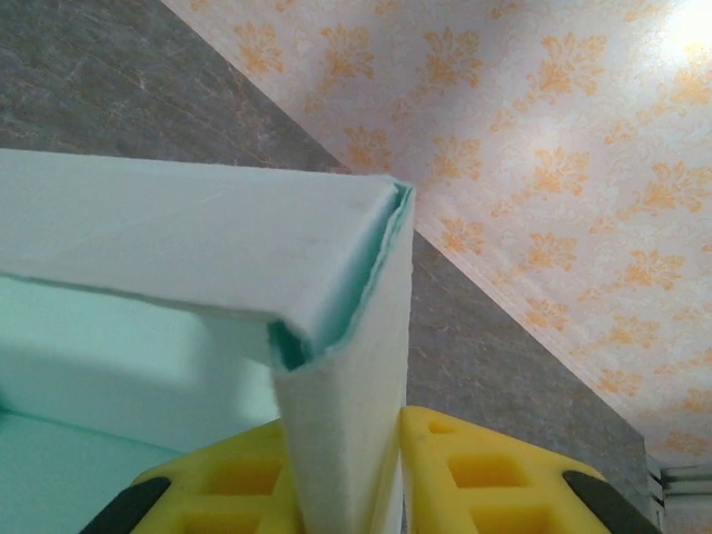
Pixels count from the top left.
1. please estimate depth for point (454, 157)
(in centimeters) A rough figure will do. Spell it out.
forty-three centimetres
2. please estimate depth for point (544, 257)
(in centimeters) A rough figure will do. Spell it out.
forty-six centimetres
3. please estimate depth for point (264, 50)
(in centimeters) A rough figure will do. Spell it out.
forty-two centimetres
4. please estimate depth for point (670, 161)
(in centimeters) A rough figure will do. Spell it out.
thirty-six centimetres
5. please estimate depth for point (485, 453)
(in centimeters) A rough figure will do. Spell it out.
seven centimetres
